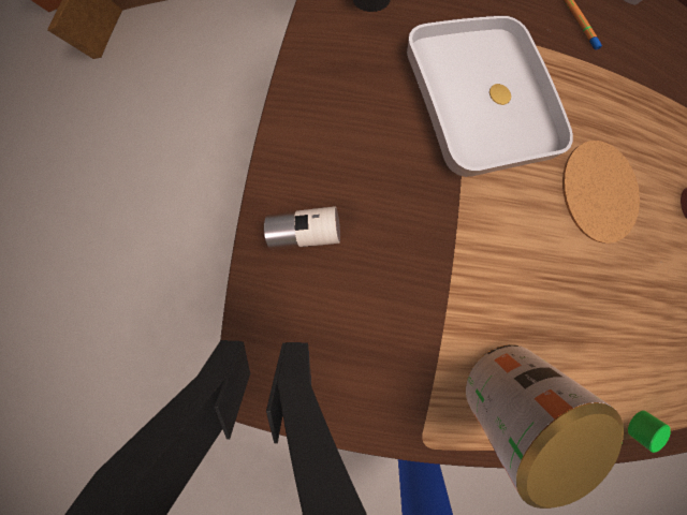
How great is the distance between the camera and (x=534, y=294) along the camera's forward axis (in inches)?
9.28

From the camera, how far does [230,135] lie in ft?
3.009

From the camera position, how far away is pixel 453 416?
0.799ft

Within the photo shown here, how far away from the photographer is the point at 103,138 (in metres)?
0.968

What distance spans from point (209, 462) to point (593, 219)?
1225 millimetres

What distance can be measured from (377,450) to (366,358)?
8.4cm

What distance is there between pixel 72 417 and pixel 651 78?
191.2 cm

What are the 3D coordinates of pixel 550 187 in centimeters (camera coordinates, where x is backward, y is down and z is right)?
(-23.2, -5.6, 16.5)

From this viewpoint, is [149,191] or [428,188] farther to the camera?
[149,191]

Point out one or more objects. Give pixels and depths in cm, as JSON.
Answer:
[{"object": "tray", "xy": [467, 100], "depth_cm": 23.5}, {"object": "pen", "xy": [583, 24], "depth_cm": 21.5}, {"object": "can", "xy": [543, 426], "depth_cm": 12.6}, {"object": "coin", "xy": [500, 94], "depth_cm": 23.0}, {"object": "cylinder", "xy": [648, 430], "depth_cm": 19.4}, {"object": "battery", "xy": [302, 229], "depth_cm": 22.7}]

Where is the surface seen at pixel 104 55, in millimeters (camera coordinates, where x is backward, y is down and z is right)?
(-970, -827, -976)

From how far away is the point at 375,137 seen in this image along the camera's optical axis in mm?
246

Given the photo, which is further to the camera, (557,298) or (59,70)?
(59,70)

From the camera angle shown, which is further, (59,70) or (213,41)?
(59,70)

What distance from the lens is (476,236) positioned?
0.240 meters

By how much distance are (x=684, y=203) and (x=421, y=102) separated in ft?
0.934

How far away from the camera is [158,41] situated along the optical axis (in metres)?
0.942

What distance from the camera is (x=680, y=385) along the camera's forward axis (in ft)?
0.712
